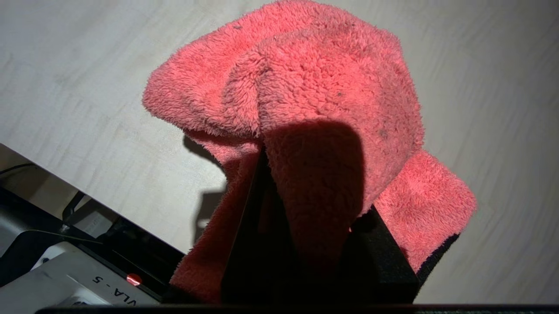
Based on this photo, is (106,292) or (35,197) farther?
(35,197)

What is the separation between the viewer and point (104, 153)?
252mm

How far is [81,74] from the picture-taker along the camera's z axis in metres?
0.253

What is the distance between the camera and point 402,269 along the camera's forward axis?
0.071 meters

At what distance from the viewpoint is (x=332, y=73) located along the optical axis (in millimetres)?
81

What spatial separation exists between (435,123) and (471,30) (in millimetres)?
111

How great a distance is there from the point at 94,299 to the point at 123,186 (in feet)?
0.528

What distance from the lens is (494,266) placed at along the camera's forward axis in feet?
0.949

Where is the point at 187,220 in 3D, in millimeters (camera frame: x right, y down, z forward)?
(-86, 57, 258)

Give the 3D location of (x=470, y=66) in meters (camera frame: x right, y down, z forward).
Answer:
(0.202, -0.097, 0.296)

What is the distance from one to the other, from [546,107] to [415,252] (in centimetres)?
32.0

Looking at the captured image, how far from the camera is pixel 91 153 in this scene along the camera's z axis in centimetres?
25.1

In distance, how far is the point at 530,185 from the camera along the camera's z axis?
0.977 ft

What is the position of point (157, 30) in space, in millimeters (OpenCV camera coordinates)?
(-115, -120, 262)

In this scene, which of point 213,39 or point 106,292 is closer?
point 213,39

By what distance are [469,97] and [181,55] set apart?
0.996 feet

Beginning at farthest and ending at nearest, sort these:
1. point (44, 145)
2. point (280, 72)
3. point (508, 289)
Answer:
point (508, 289)
point (44, 145)
point (280, 72)

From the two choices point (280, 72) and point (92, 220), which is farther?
point (92, 220)

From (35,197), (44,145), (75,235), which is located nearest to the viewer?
(44,145)

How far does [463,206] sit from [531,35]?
0.313 metres

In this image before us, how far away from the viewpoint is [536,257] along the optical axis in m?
0.295

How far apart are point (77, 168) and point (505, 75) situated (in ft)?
1.444

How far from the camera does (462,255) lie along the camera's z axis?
0.286m
